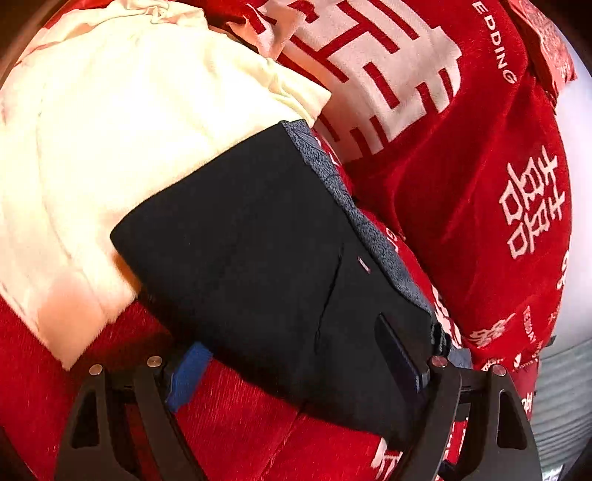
How far away from the viewer does the spot at (x=411, y=214) sit?
A: 6.2 cm
B: 20.7 cm
C: 37.7 cm
D: 11.3 cm
C
camera to the spot at (x=260, y=59) distance pls
A: 4.3 cm
B: 17.8 cm
C: 6.9 cm
D: 11.1 cm
B
Quick one: depth of the spot at (x=127, y=217)?
A: 4.2 cm
B: 2.3 cm
C: 1.2 cm
D: 7.8 cm
D
Tell me the distance from the camera to the spot at (x=254, y=320).
A: 15.4 cm
B: 10.6 cm
B
Give me the direct distance from the spot at (x=254, y=320) to the spot at (x=251, y=241).
A: 4.1 cm
B: 8.5 cm
A
Distance from the spot at (x=411, y=214) to the spot at (x=127, y=217)?
A: 41.4 cm
B: 15.3 cm
C: 9.3 cm
D: 25.1 cm
A
how far is it the spot at (x=260, y=59) to the spot at (x=289, y=70)
A: 4.1 cm
B: 8.9 cm
A
